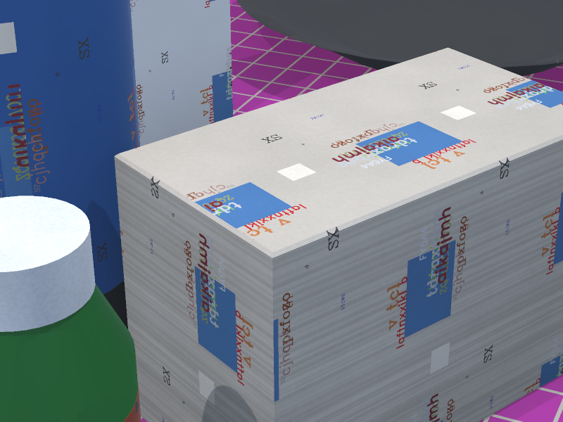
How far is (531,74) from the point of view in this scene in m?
0.556

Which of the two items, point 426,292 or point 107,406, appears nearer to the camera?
point 107,406

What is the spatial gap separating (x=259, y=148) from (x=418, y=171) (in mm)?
41

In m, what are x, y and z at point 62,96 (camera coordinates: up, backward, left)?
(0.027, -0.289, 0.052)

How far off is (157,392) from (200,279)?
0.052 m

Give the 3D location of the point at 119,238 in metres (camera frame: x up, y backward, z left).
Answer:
(-0.007, -0.320, 0.042)

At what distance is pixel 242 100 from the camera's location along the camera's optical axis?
53.3 centimetres

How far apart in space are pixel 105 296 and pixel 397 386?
0.262ft

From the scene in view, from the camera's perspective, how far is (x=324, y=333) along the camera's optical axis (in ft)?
0.917

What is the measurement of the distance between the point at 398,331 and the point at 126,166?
78 millimetres

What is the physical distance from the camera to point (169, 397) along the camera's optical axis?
12.60 inches

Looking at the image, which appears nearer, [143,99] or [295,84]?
[143,99]

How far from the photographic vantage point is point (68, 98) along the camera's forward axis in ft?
0.952

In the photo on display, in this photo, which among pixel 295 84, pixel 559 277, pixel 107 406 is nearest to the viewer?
pixel 107 406

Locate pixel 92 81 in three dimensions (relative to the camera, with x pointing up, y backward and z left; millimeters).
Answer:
(31, -294, 45)

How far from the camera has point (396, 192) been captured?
284 millimetres

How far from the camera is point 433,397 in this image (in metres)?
0.317

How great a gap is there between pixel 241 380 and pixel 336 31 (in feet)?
1.107

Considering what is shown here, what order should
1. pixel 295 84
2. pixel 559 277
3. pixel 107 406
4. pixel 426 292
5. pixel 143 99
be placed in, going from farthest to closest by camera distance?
pixel 295 84
pixel 143 99
pixel 559 277
pixel 426 292
pixel 107 406

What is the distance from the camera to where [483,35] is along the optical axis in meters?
0.590

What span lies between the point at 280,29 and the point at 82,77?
0.264 metres

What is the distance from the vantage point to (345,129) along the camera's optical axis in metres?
0.314

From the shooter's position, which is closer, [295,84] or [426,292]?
[426,292]
